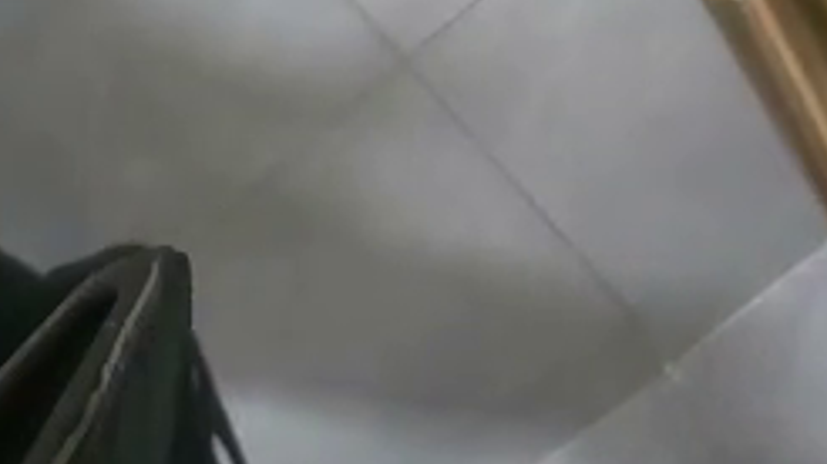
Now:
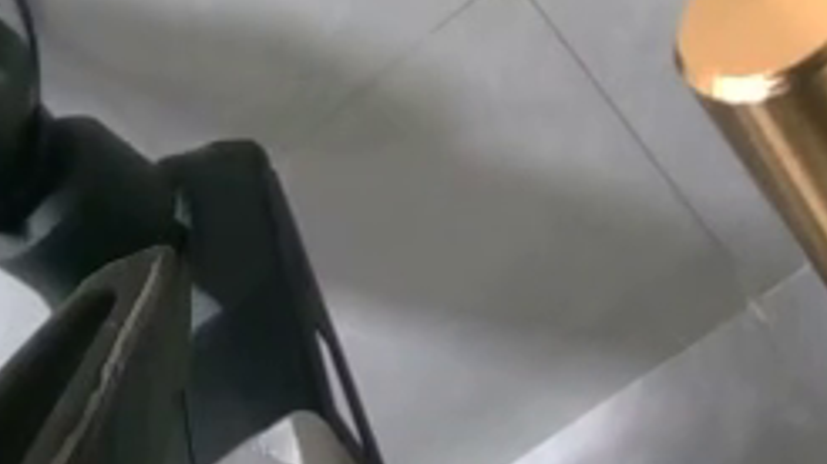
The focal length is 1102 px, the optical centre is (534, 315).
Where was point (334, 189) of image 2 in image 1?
[237, 283]
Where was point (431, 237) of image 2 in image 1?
[340, 324]
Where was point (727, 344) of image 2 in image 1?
[643, 412]
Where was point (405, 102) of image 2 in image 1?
[304, 194]
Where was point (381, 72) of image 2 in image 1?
[279, 166]
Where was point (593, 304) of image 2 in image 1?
[507, 380]
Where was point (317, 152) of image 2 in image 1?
[218, 248]
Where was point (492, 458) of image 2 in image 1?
out of view
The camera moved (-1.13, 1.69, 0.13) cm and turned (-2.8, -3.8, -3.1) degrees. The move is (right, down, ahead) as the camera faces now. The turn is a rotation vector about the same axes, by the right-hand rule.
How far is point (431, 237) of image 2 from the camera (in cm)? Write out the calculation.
Match in image 1: (340, 324)
Lens distortion: small
With the camera's turn undone = (340, 324) rotated by (2.8, 3.8, 3.1) degrees = (416, 262)
Shift in y = 262 - 237 = 25 px
Pixels from centre = 262 - 315 = -53 px
Depth = (focal length * move down - pixels from centre * move ahead) / shift = (1102 * 1.69 - (-53) * 0.13) / 25 = (1862.38 - (-6.89)) / 25 = 1869.27 / 25 = 74.8 cm
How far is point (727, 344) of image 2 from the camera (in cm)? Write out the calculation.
Match in image 1: (643, 412)
Lens distortion: small
With the camera's turn undone = (643, 412) rotated by (2.8, 3.8, 3.1) degrees = (713, 366)
Shift in y = 366 - 344 = 22 px
Pixels from centre = 366 - 315 = 51 px
Depth = (focal length * move down - pixels from centre * move ahead) / shift = (1102 * 1.69 - 51 * 0.13) / 22 = (1862.38 - 6.63) / 22 = 1855.75 / 22 = 84.4 cm
